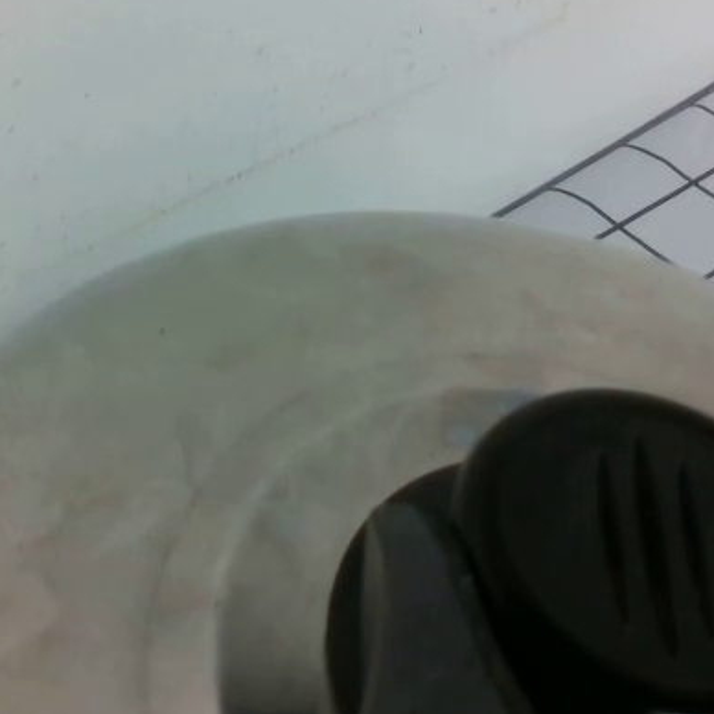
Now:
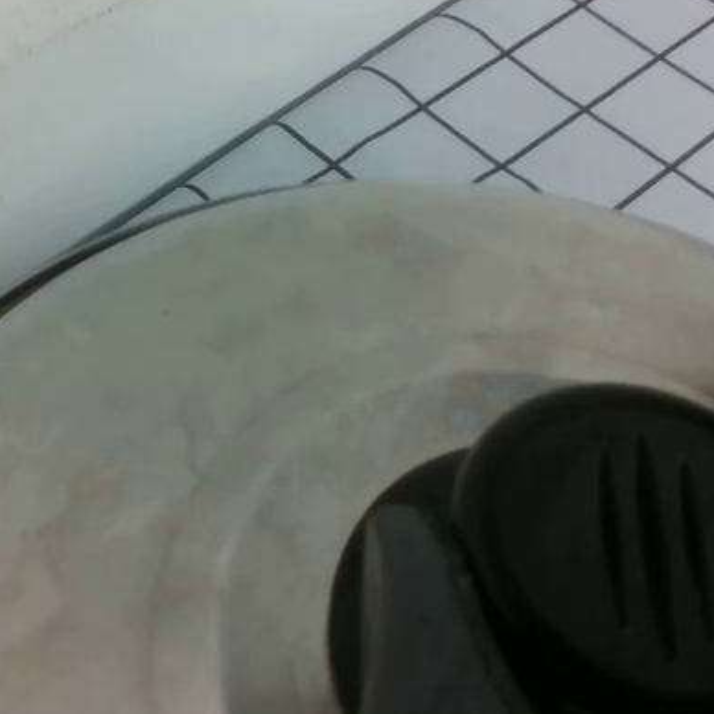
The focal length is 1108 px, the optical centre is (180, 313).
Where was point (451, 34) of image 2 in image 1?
[564, 207]
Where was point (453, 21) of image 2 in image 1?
[566, 195]
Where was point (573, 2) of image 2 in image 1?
[684, 180]
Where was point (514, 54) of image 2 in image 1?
[626, 227]
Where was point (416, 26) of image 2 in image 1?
[528, 198]
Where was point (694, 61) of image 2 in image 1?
out of view
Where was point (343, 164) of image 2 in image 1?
hidden
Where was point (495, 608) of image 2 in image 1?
on the gripper
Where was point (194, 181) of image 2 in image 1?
hidden
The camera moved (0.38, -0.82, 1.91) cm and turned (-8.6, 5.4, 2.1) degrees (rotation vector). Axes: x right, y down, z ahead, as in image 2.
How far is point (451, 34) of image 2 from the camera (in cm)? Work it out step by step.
Same point in image 1: (564, 207)
Lens distortion: small
Without the rotation = (564, 207) rotated by (8.6, -5.4, -2.1) degrees = (452, 28)
Shift in y = 28 − 34 = -6 px, too small to triangulate
Depth ≈ 49.4 cm
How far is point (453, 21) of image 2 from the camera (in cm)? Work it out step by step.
Same point in image 1: (566, 195)
Lens distortion: small
Without the rotation = (566, 195) rotated by (8.6, -5.4, -2.1) degrees = (454, 16)
Shift in y = 16 − 21 = -5 px, too small to triangulate
Depth ≈ 49.7 cm
